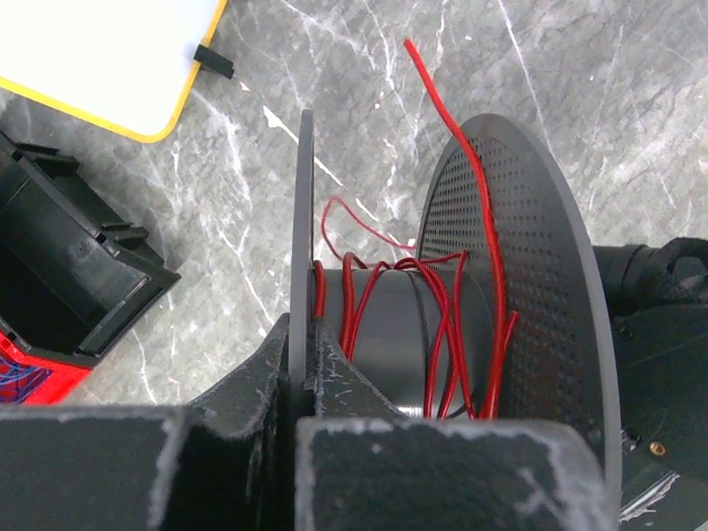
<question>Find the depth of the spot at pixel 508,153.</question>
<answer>15.4 cm.</answer>
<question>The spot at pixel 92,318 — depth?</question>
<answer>44.0 cm.</answer>
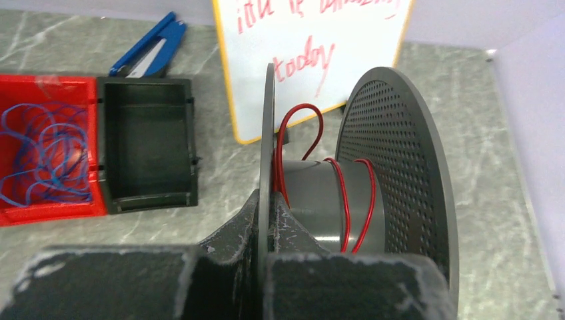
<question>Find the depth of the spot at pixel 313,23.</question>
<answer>40.0 cm.</answer>
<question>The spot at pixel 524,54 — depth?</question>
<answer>71.9 cm.</answer>
